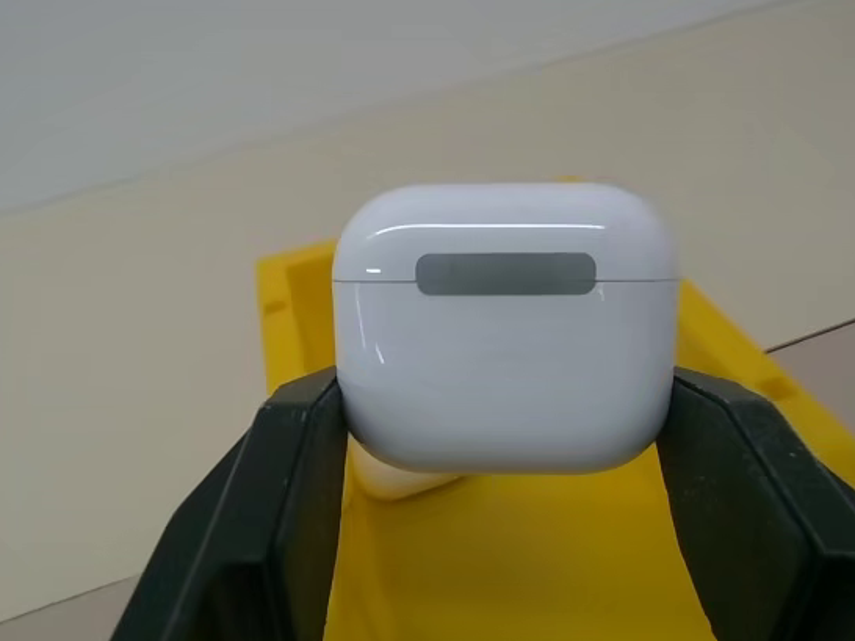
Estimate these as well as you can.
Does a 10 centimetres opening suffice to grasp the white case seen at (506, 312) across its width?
Yes
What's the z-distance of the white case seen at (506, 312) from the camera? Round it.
It's about 9 centimetres away.
